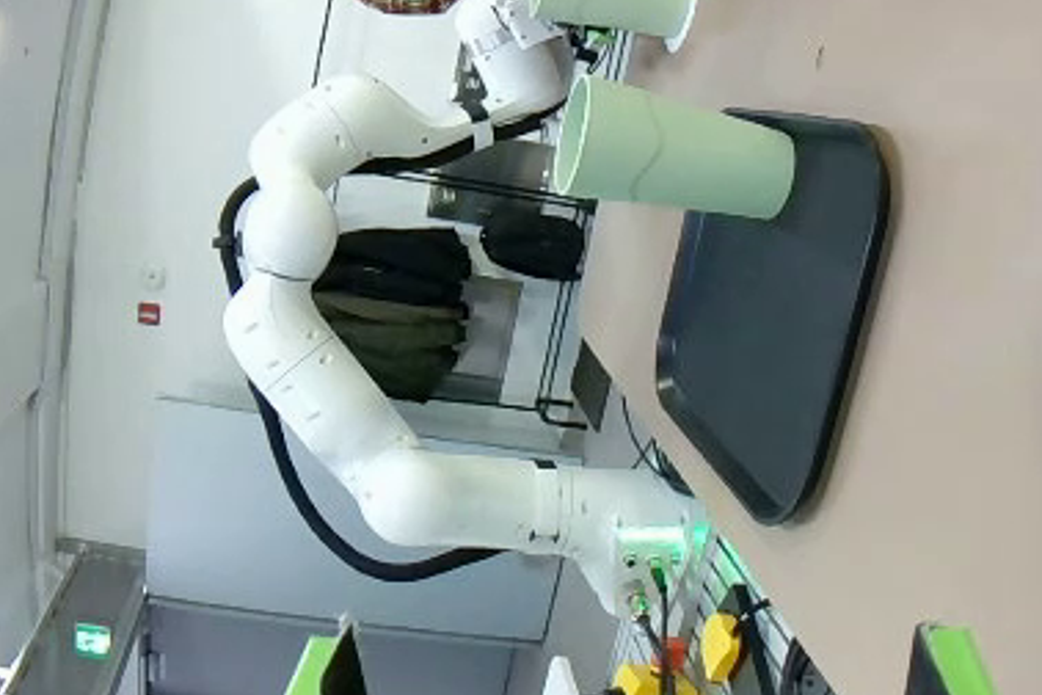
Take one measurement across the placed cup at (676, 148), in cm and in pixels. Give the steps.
Physical size ~ 7.1 cm
Edge pixels: (669, 206), (683, 105)
Size in pixels = sqrt((683 - 669)**2 + (206 - 105)**2) = 102 px
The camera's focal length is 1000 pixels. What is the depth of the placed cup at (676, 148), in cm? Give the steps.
Depth = focal length * physical size / size in pixels = 1000 * 7.1 / 102 = 69.6 cm
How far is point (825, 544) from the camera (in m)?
0.582
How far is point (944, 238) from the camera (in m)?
0.504
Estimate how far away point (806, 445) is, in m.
0.619
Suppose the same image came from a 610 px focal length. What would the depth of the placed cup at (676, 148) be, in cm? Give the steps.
Depth = focal length * physical size / size in pixels = 610 * 7.1 / 102 = 42.5 cm
